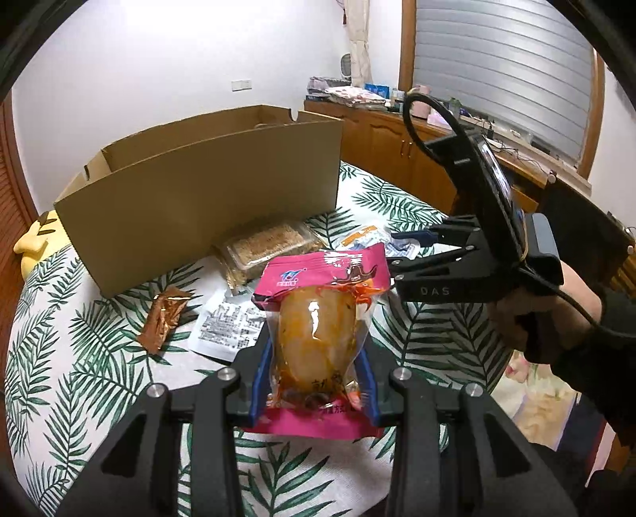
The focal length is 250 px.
Between the point at (374, 370) and the point at (516, 178), the one lying at greater depth is the point at (516, 178).
The point at (277, 373) sits 10 centimetres from the camera.
The segment joining the point at (374, 370) and the point at (516, 178) has a length of 131 centimetres.
Measured from the camera, the farther of the point at (171, 309) and the point at (262, 64) is the point at (262, 64).
The distance of the point at (171, 309) from the point at (274, 298) is about 11 centimetres.
By my estimate, the point at (259, 292) is 14 centimetres from the camera.
Measured point to point, the point at (277, 373) and the point at (259, 292) are 5 centimetres apart.
The point at (274, 298) sits 13 centimetres from the camera.
